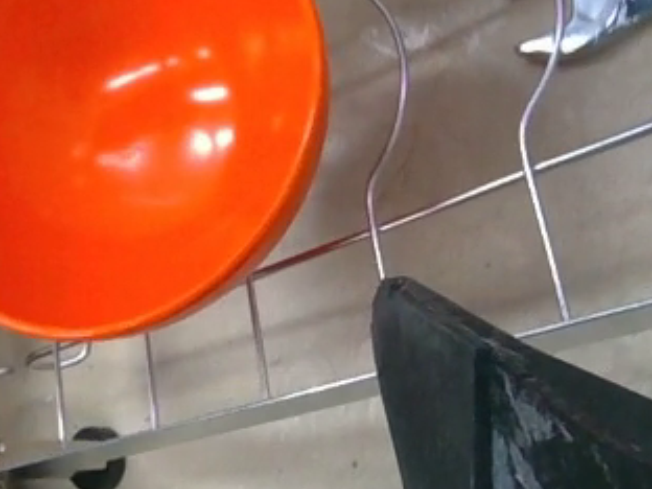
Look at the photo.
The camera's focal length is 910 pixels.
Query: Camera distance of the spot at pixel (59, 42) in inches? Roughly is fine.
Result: 9
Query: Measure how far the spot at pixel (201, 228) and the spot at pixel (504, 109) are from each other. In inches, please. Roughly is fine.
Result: 4
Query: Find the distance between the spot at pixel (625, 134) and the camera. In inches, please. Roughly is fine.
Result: 10
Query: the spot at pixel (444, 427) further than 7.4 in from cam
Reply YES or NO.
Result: NO.
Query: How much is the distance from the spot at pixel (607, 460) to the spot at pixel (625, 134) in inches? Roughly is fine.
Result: 7
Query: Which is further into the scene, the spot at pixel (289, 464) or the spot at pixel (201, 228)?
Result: spot at pixel (289, 464)
